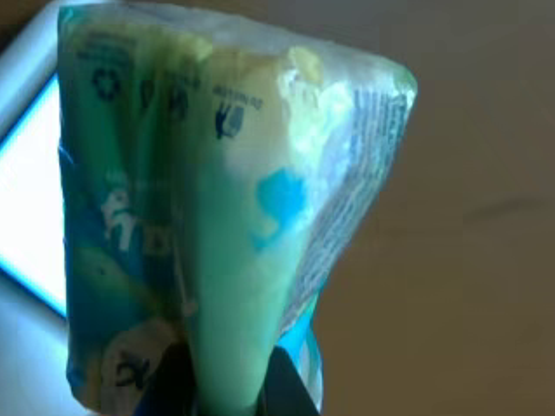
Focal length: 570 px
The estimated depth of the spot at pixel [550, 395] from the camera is 33.9 cm.
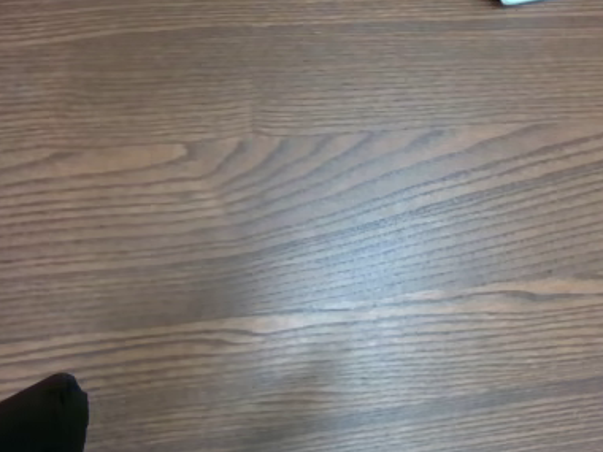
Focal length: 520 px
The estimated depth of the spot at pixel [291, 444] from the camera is 33.1 cm.
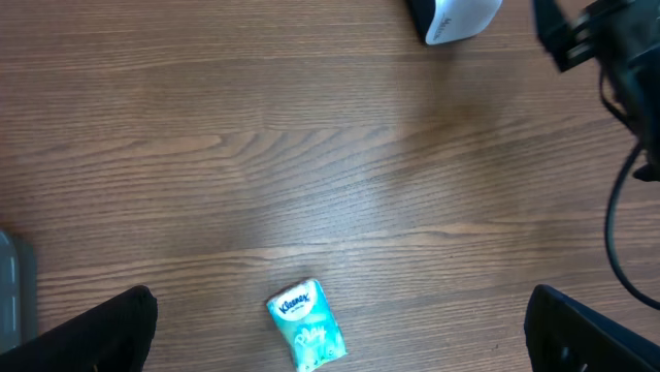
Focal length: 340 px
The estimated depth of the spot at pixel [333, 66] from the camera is 39.2 cm.
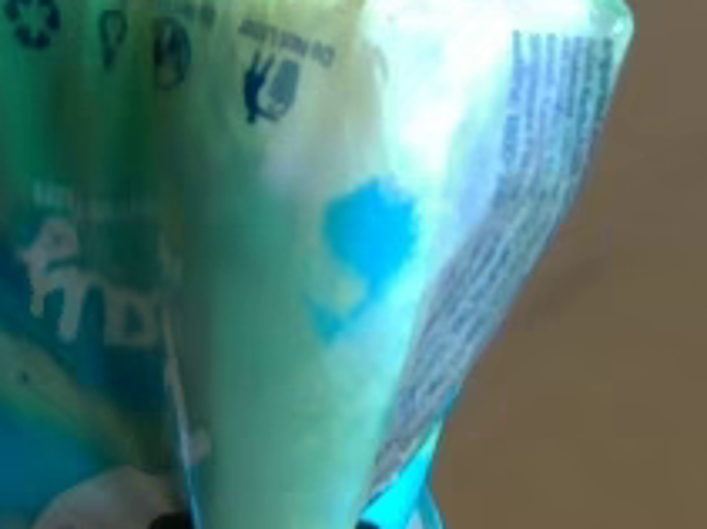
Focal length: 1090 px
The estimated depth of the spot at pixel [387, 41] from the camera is 6.6 cm.
